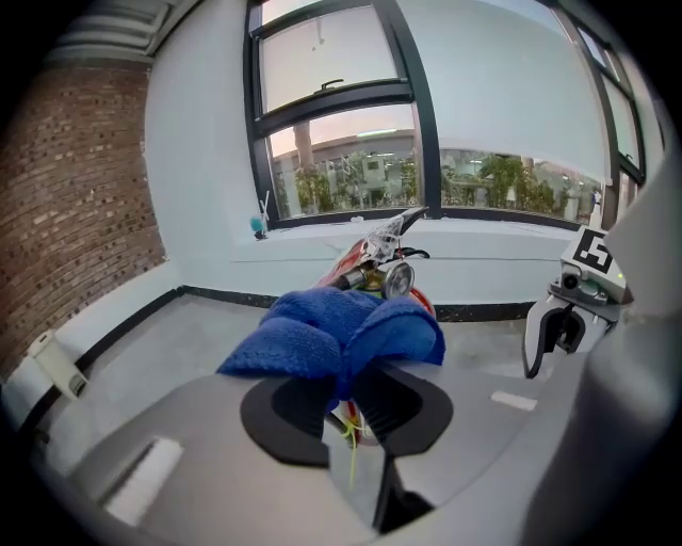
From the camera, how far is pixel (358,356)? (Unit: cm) 9.1 cm
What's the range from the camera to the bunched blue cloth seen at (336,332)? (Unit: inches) 3.8 in
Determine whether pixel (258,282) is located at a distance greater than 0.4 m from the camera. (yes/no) yes
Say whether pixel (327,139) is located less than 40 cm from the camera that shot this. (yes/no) no
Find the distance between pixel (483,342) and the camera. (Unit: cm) 46.4 cm
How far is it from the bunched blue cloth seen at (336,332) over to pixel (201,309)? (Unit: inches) 50.7 in
